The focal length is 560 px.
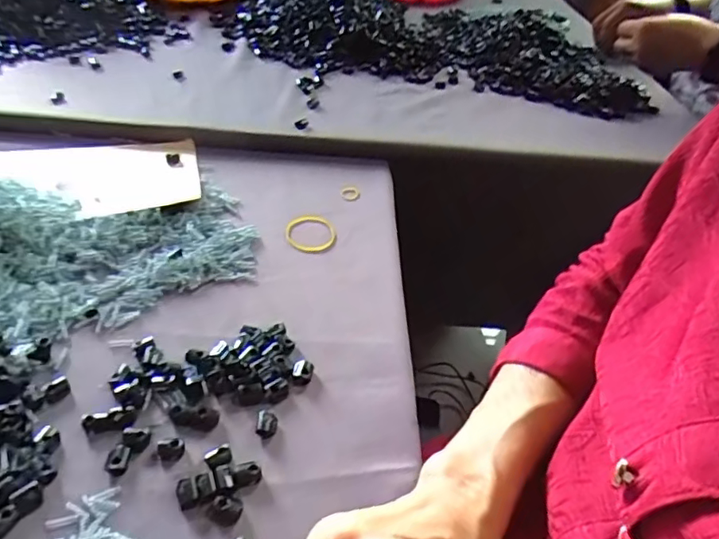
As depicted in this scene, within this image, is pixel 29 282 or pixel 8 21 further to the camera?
pixel 8 21

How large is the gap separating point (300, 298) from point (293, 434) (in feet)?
0.427

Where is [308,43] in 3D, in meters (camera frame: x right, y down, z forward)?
(-0.074, -0.326, 0.808)

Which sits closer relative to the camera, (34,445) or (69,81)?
(34,445)

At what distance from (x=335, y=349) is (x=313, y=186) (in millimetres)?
227

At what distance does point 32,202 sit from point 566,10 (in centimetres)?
105.0

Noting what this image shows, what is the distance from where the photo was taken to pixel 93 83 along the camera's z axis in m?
0.733

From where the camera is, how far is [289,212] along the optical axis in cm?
54.5

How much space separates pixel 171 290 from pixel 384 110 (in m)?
0.367

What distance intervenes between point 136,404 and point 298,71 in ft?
1.784

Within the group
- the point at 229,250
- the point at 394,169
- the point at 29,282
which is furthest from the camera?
the point at 394,169

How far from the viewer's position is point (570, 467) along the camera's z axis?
10.99 inches

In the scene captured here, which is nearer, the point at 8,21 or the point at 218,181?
the point at 218,181

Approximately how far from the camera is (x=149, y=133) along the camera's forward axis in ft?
2.019

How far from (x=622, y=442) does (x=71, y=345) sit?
0.346 m

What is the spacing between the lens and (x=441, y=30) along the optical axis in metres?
0.983

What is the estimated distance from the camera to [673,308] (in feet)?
0.866

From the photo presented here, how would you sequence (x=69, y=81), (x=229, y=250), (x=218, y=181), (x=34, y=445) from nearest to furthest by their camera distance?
1. (x=34, y=445)
2. (x=229, y=250)
3. (x=218, y=181)
4. (x=69, y=81)

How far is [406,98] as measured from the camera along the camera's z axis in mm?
720

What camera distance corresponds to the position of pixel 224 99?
73.1cm

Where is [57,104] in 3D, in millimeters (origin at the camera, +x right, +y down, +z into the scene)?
(-344, -188, 638)

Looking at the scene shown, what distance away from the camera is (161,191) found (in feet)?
2.006

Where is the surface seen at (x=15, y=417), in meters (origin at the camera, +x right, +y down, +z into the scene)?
(-0.200, 0.086, 0.326)
